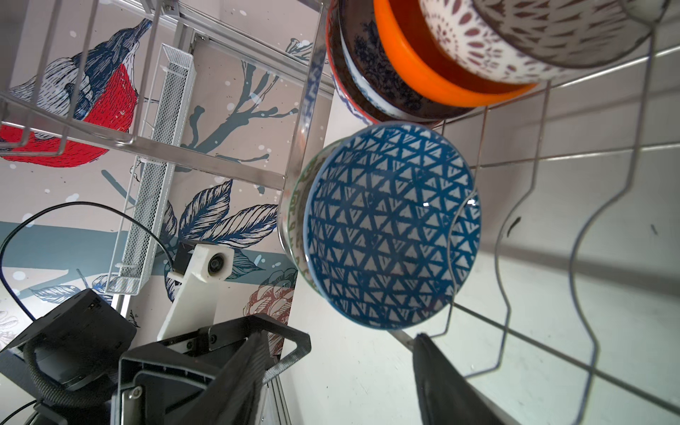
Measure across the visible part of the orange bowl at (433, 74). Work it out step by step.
Physical size ≈ 7.5 cm
Opposite edges: (375, 15), (496, 102)
Size in the image = √((496 - 375)² + (102 - 15)²) = 149 px
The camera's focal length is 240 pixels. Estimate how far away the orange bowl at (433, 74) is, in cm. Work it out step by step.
Distance from the camera = focal length × physical size / size in the image = 240 × 7.5 / 149 = 12.1 cm
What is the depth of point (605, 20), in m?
0.11
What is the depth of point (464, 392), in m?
0.07
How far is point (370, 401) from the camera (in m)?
0.28
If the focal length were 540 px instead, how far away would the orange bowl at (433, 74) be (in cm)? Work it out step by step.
Distance from the camera = focal length × physical size / size in the image = 540 × 7.5 / 149 = 27.2 cm
